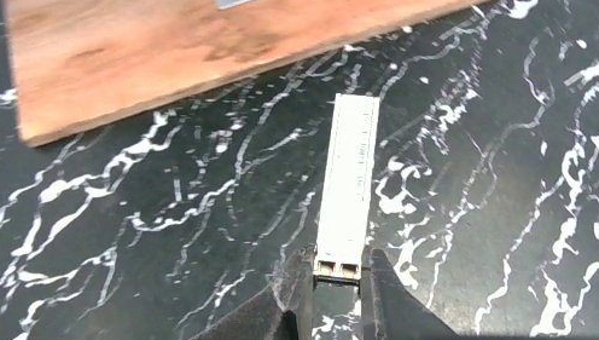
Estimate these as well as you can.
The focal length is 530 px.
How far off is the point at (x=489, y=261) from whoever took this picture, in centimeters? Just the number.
33.8
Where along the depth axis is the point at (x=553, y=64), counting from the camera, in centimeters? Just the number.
38.3
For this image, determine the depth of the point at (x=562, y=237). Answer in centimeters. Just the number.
33.5
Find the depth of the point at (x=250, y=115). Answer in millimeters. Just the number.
412
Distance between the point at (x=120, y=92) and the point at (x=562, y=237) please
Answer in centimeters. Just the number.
34.3
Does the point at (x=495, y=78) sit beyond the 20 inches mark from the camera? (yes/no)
no
